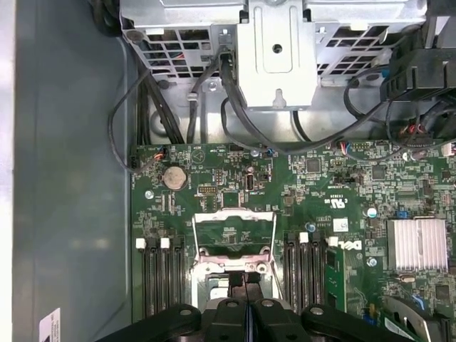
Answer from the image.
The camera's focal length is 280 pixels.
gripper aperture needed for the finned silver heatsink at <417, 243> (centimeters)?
4.3 centimeters.
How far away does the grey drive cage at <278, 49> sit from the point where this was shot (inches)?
7.0 inches.
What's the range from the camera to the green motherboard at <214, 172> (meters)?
0.251 meters.
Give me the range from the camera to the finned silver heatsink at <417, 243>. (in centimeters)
23.6 centimeters.
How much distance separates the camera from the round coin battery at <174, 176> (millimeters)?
245 millimeters.
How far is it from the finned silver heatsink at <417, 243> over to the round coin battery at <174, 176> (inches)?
8.4 inches.
